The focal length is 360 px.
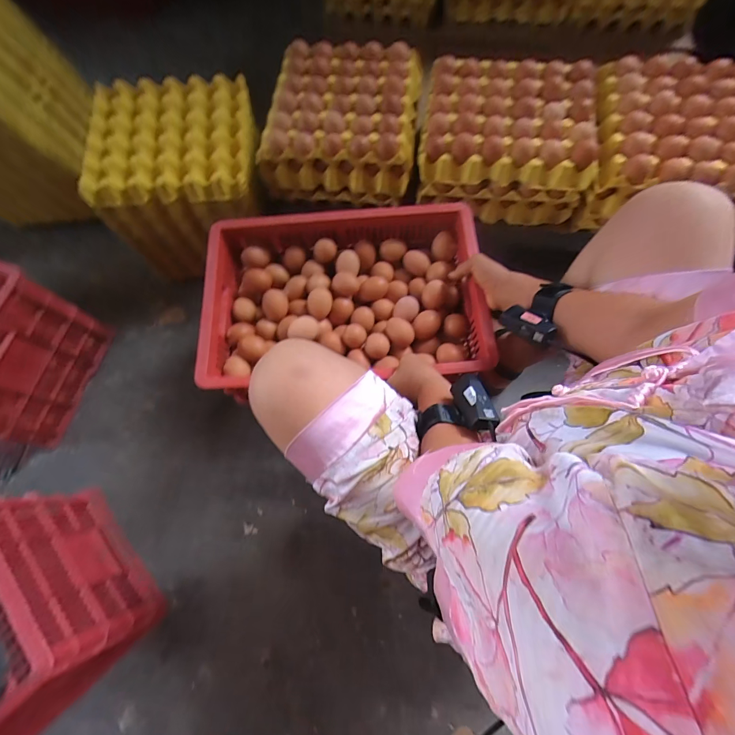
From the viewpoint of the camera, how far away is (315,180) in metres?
0.724

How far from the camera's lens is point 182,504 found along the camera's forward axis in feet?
2.472

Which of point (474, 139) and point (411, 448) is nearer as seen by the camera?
point (411, 448)

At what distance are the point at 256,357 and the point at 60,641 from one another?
0.480 meters

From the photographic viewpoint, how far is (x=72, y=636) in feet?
1.729

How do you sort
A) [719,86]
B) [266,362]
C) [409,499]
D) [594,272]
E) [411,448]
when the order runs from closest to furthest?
[409,499] < [266,362] < [411,448] < [594,272] < [719,86]

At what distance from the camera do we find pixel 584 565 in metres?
0.114

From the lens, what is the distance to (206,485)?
0.773 metres

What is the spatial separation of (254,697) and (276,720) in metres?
0.053

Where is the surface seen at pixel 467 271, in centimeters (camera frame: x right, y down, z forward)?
(16.3, -15.7, 58.7)

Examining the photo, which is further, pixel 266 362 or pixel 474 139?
pixel 474 139

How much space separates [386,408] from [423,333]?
27.7 centimetres

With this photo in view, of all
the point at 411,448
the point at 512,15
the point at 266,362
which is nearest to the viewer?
the point at 266,362

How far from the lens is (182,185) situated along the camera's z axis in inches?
26.56

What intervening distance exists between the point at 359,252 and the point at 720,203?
0.496 m

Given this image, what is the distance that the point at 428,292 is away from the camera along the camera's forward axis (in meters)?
0.656

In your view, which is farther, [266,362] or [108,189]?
[108,189]

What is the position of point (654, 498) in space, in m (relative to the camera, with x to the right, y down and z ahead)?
(0.092, 0.042, 0.115)

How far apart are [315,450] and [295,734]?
0.609 m

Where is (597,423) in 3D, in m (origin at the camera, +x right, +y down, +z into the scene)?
(0.129, 0.031, 0.202)

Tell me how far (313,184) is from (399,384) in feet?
1.574

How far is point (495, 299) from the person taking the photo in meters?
0.568

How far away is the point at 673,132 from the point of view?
600 mm
